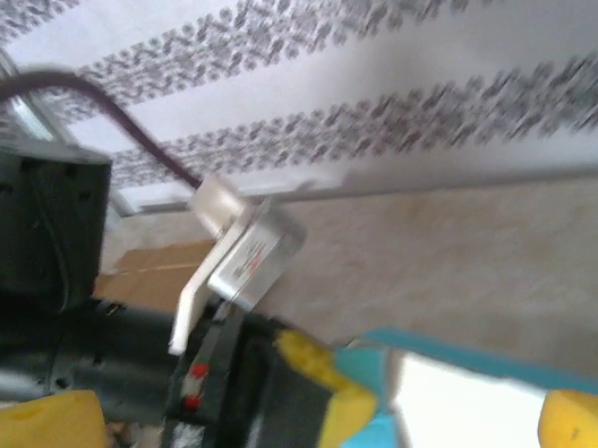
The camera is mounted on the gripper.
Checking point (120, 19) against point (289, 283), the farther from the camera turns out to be point (120, 19).
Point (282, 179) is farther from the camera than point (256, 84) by 8.5 centimetres.
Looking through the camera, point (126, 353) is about 20.4 centimetres away.
